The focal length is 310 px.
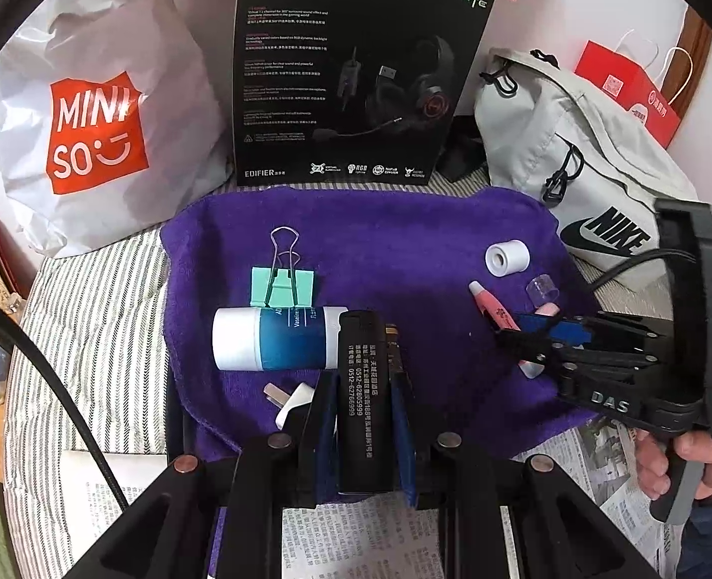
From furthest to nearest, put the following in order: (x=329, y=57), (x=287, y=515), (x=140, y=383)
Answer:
(x=329, y=57) > (x=140, y=383) > (x=287, y=515)

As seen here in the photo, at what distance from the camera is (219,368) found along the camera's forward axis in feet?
0.502

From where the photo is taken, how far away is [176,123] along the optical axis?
169mm

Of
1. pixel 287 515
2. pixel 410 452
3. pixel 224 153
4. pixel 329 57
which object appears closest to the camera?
pixel 410 452

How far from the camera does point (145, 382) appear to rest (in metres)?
0.158

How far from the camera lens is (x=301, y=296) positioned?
0.653ft

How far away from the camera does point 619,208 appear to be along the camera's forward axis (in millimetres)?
235

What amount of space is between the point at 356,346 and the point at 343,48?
0.746 feet

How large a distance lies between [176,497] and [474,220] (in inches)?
11.40

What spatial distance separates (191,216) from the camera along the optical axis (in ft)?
0.650

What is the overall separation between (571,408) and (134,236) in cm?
39.6

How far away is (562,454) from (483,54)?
1.414 ft

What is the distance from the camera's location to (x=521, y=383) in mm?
193

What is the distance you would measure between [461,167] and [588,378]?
0.309 metres

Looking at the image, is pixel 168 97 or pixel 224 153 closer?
pixel 168 97

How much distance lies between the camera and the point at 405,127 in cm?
26.6

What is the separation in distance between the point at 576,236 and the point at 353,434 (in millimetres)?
328

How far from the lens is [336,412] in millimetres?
106

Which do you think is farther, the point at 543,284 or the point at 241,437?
the point at 543,284

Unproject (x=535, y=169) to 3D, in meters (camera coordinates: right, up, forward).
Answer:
(0.182, 0.125, 0.259)

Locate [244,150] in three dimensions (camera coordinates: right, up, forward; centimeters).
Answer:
(-10.2, 12.8, 24.9)

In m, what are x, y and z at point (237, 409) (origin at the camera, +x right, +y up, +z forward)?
(-0.068, -0.067, 0.156)

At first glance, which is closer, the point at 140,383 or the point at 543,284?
the point at 140,383
